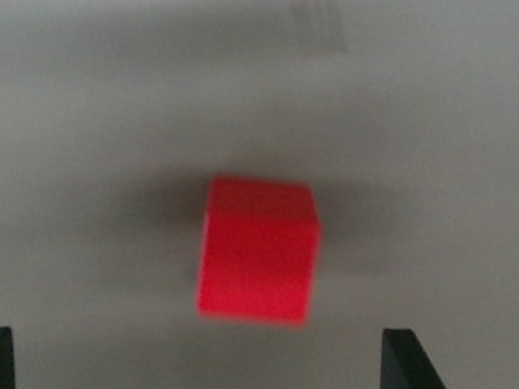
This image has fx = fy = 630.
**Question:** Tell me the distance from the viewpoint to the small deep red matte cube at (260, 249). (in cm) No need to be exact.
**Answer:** Approx. 27 cm

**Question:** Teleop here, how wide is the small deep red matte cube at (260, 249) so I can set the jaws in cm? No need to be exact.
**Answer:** Approx. 5 cm

